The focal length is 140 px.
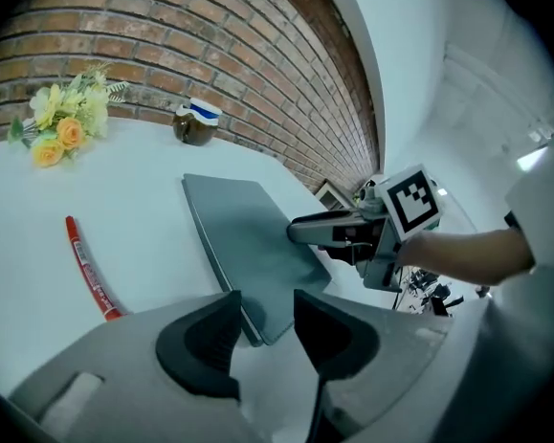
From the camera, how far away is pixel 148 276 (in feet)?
0.280

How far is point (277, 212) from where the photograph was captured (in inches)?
8.94

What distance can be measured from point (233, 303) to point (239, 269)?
0.051 metres

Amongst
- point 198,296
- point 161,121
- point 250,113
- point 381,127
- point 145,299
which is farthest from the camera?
point 381,127

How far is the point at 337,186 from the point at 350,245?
1405mm

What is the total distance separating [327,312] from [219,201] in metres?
0.154

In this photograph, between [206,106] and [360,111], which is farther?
[360,111]

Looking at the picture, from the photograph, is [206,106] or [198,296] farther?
[206,106]

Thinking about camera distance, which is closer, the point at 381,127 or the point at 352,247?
the point at 352,247

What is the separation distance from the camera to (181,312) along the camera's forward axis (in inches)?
2.11

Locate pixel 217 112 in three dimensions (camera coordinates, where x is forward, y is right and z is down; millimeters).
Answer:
(252, -125, -235)

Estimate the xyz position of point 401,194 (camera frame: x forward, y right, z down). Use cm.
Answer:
(12.4, 12.9, -2.7)

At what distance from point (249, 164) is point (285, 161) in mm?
516

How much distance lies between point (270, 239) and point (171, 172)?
0.568ft

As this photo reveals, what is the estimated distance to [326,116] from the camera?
2.333ft

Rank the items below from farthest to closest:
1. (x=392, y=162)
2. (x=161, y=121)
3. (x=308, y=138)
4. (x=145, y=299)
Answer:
(x=392, y=162)
(x=308, y=138)
(x=161, y=121)
(x=145, y=299)

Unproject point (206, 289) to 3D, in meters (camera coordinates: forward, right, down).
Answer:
(0.109, -0.060, 0.059)

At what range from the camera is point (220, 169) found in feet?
0.860

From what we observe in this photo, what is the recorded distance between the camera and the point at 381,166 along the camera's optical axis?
81.33 inches

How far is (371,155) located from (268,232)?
2.124 meters

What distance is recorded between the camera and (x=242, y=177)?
0.293 metres

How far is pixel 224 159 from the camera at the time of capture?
306 mm

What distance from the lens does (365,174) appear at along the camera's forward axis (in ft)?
6.986
